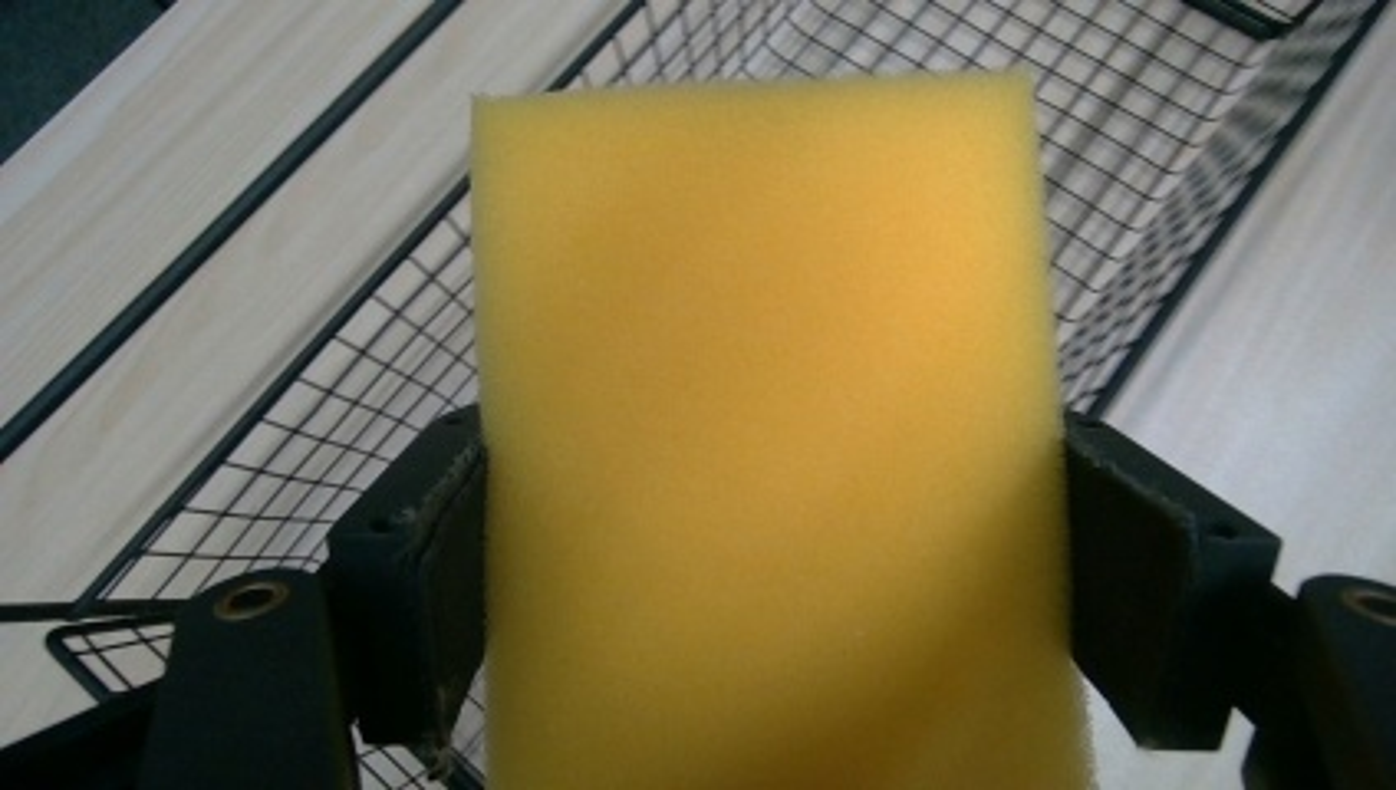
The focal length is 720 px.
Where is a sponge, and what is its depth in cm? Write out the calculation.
Location: (765, 429)
Endpoints: (489, 446), (1058, 430)
Size in pixels = √((1058 − 489)² + (446 − 430)²) = 569 px
Actual size ≈ 6.5 cm
Distance from the camera = focal length × actual size / size in pixels = 720 × 6.5 / 569 = 8.2 cm
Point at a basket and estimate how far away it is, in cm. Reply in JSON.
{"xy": [1154, 182], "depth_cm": 24.0}
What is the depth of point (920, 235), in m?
0.080
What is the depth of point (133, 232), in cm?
26.1
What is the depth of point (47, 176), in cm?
26.9
